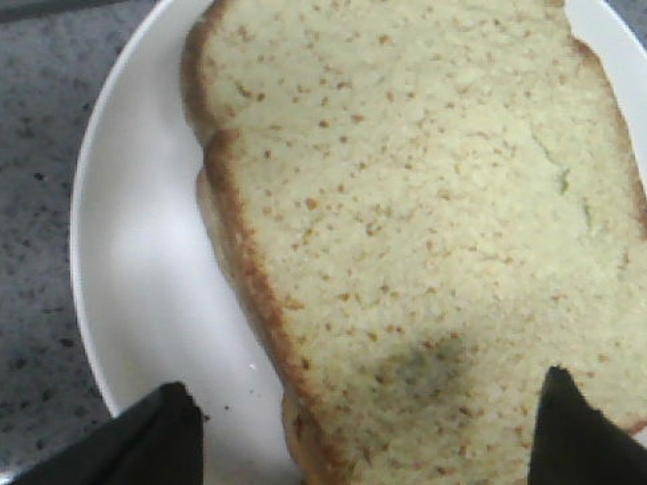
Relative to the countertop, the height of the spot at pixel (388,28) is 3.9 centimeters.
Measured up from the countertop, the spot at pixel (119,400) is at 2.2 centimeters.
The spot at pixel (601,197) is 3.9 centimeters above the countertop.
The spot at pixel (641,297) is 3.7 centimeters above the countertop.
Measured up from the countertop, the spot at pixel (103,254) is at 1.6 centimeters.
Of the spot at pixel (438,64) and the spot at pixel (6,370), the spot at pixel (438,64) is higher.
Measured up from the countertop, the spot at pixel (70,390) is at 0.0 centimeters.
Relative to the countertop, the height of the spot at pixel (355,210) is 3.9 centimeters.
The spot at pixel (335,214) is 3.9 centimeters above the countertop.
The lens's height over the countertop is 18.2 centimeters.
